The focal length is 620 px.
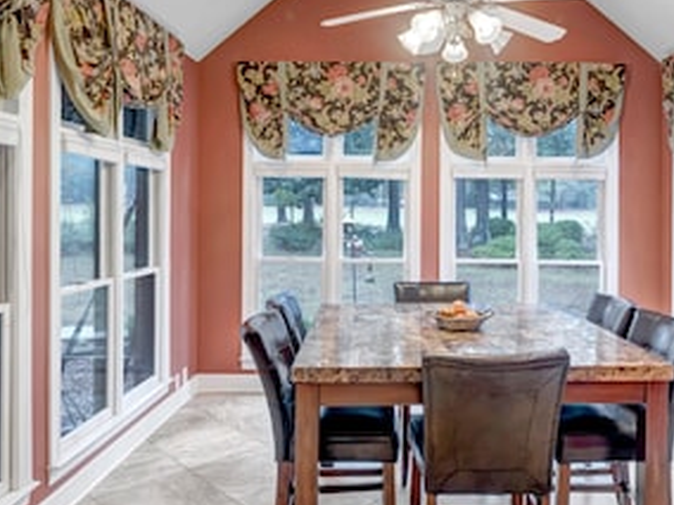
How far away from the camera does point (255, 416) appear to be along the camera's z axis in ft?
14.6

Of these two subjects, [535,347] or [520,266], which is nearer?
[535,347]

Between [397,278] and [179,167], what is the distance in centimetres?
185

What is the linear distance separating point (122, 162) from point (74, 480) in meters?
1.71

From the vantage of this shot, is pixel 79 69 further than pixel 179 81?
No

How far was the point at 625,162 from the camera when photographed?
4.63 meters

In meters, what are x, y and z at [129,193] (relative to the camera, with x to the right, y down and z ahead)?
(-1.29, -0.39, 4.06)

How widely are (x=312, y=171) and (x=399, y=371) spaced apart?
3.01 meters

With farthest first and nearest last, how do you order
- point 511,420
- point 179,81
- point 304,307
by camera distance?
point 304,307 > point 179,81 > point 511,420

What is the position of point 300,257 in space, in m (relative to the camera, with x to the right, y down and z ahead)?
(-0.27, 0.03, 5.01)

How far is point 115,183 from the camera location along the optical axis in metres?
3.71

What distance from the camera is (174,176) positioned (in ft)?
14.8

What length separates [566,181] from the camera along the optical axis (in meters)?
4.75

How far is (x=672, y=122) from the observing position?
4.30m

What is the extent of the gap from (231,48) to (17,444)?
10.5 ft

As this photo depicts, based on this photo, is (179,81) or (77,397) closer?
(77,397)

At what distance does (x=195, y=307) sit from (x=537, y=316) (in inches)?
110

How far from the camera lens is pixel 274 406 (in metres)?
2.35

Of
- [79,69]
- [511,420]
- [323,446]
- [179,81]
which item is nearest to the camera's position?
[511,420]

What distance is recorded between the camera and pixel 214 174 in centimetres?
494

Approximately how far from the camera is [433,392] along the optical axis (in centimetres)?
197

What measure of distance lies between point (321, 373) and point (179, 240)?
2.76 metres

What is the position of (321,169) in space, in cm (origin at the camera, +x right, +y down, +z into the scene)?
(-10, -67, 491)
